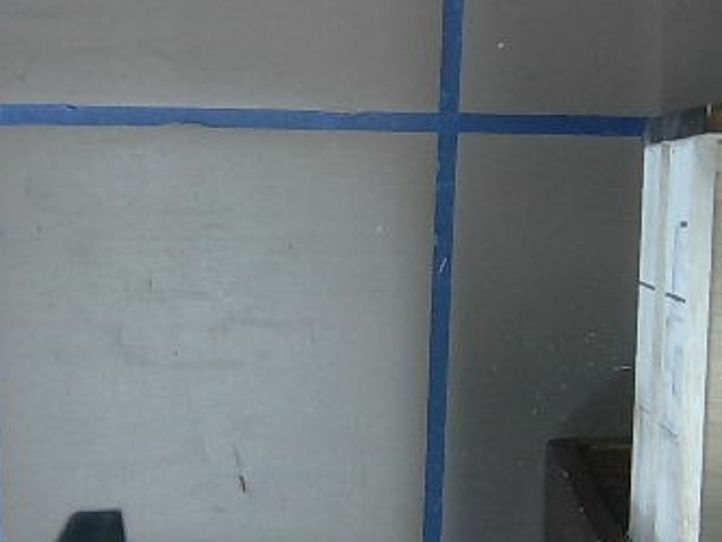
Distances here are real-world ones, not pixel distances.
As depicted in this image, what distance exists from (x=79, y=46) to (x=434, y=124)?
0.593 ft

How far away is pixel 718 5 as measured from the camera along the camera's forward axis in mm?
494

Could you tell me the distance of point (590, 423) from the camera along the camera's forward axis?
529 millimetres

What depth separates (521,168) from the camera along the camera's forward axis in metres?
0.509

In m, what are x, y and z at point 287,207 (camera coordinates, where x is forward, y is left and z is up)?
(0.514, 0.037, 0.032)

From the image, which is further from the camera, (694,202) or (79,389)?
(79,389)

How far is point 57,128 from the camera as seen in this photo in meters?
0.509

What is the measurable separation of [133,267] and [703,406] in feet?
0.959

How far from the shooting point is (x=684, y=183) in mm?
358

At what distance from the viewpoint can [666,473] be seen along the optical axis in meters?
0.382

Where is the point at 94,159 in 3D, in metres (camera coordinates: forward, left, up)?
(0.512, 0.135, 0.056)

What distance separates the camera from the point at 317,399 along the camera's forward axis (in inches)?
20.87

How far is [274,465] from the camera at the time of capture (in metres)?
0.536

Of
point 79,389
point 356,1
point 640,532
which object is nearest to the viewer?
point 640,532

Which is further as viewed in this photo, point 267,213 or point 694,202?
point 267,213

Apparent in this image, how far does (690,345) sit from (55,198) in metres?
0.321

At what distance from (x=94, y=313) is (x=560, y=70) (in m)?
0.267

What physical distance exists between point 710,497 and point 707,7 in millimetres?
239

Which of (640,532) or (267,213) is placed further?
(267,213)

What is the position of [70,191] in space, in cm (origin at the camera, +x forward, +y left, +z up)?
(51.5, 14.8, 4.0)

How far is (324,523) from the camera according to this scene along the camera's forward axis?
54.1cm

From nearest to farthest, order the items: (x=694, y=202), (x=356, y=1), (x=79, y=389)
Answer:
(x=694, y=202)
(x=356, y=1)
(x=79, y=389)

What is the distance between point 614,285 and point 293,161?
0.175 metres
